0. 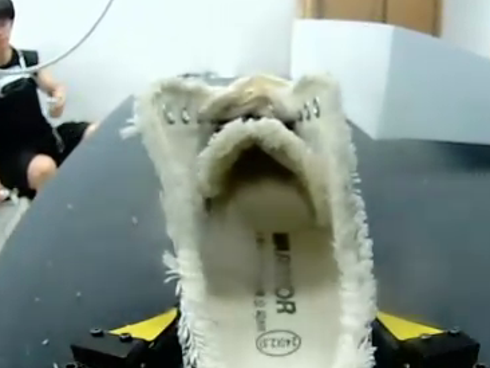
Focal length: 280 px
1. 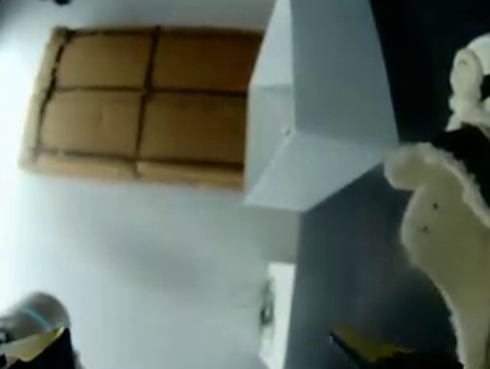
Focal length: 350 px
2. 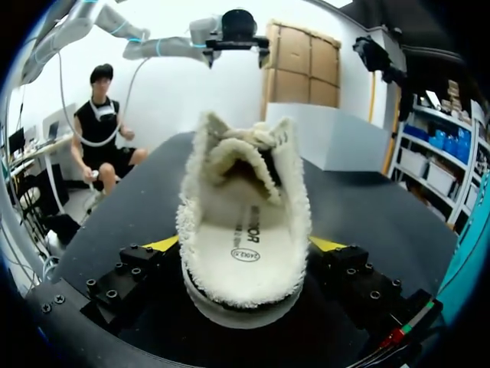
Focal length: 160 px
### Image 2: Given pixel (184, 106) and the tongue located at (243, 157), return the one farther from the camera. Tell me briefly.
pixel (184, 106)

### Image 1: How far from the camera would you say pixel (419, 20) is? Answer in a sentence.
The depth is 353 millimeters.

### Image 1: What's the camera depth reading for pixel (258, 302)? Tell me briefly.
Around 1548 millimeters.

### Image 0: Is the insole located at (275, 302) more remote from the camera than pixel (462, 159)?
nope

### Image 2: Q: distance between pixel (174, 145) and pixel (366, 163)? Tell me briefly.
Around 559 millimeters, point to point.

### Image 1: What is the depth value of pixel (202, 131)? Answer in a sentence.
That's 1526 millimeters.

